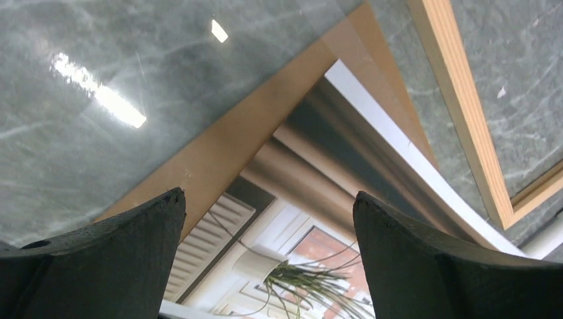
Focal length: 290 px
Input: Measure how far the wooden strip at x=546, y=185 is from the gripper's fingertips.
Output: 0.42m away.
